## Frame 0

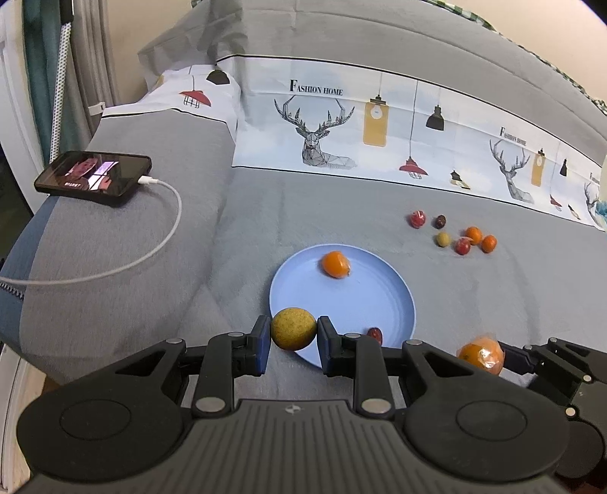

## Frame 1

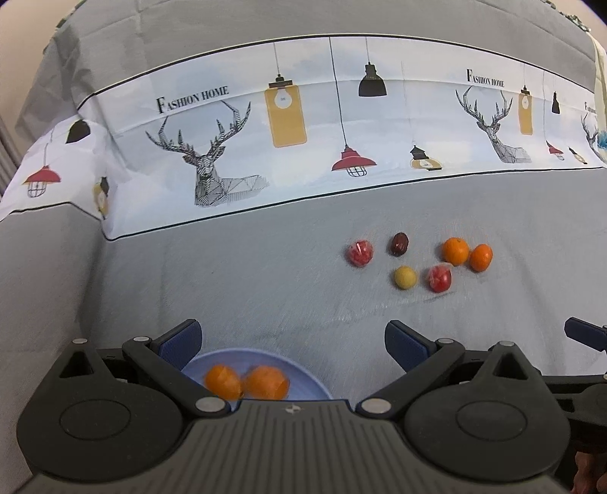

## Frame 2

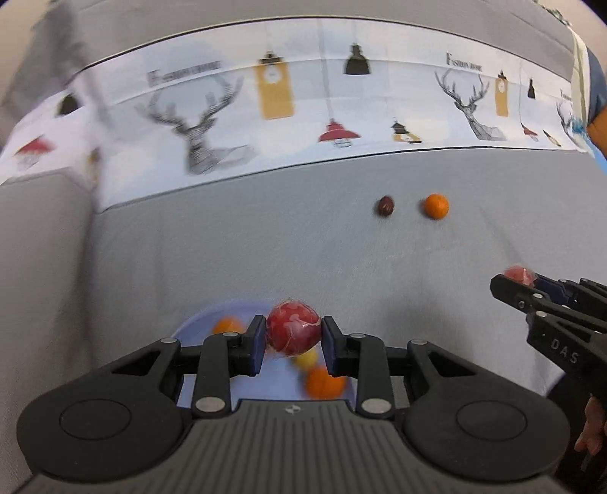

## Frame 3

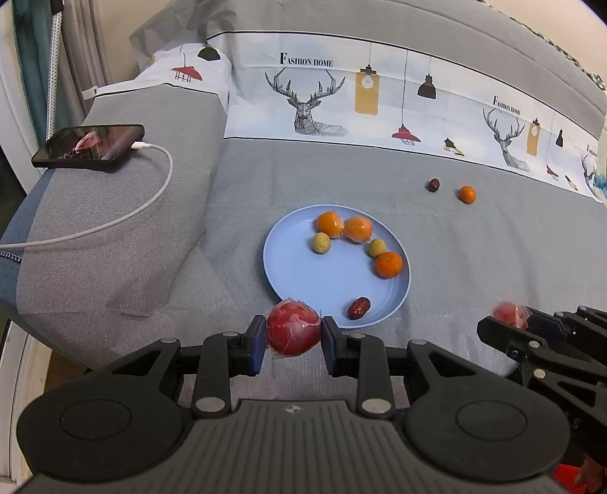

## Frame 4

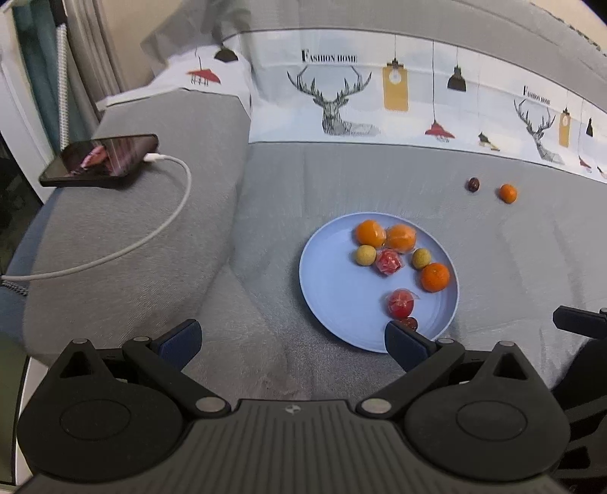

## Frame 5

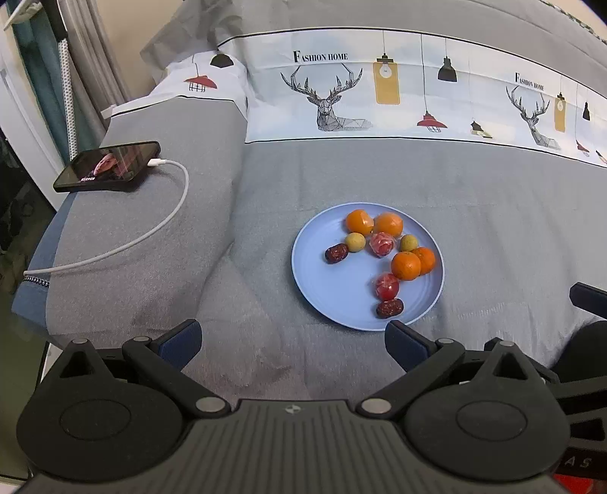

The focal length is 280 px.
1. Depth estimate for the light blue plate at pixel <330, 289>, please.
Looks like 35.0 centimetres.
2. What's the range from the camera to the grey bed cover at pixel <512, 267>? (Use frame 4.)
Depth: 34.3 centimetres.
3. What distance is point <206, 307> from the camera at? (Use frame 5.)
29.4 centimetres or so.
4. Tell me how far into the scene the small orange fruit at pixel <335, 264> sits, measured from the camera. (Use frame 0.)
I'd say 39.7 centimetres.
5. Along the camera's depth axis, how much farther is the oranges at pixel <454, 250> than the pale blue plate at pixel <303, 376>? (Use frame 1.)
The gap is 7.3 centimetres.
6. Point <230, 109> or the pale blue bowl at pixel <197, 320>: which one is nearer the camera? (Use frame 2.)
The pale blue bowl at pixel <197, 320> is nearer the lens.
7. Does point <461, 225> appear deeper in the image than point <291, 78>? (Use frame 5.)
No.
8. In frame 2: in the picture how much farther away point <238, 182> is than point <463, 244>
It's 6.9 centimetres deeper.
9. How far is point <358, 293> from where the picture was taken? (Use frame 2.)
About 31.7 centimetres.
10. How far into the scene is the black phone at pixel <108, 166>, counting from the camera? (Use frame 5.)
Roughly 27.7 centimetres.
